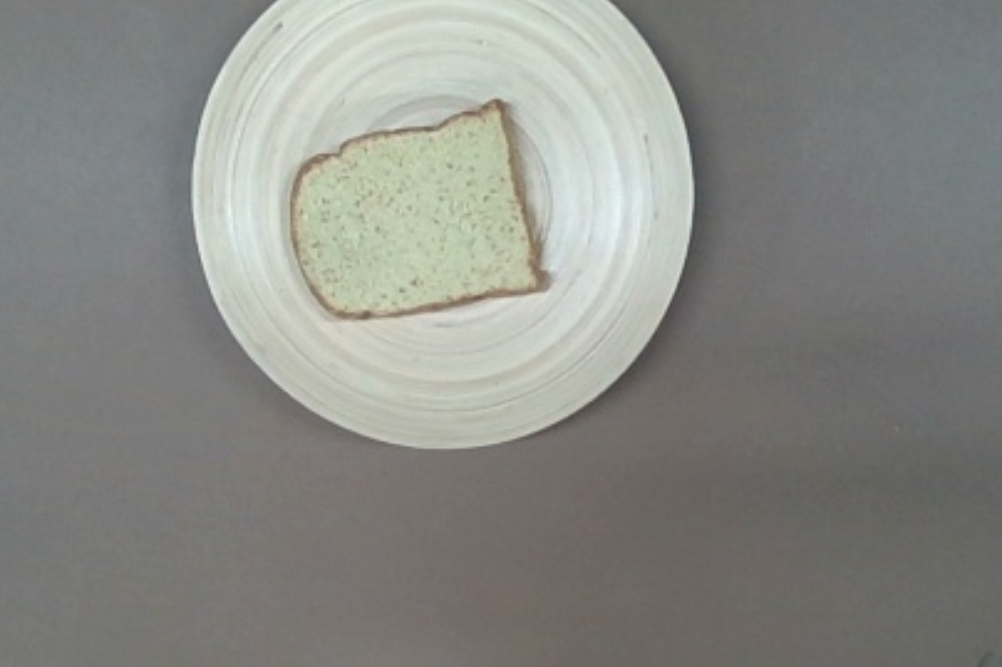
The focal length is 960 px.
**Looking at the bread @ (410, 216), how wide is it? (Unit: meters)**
roughly 0.14 meters

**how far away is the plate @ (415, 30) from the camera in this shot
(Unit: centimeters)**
Approximately 58 centimeters.

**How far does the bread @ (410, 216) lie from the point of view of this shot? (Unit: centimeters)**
Its depth is about 59 centimeters.

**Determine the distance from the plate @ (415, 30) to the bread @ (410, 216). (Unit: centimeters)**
The distance is about 11 centimeters.

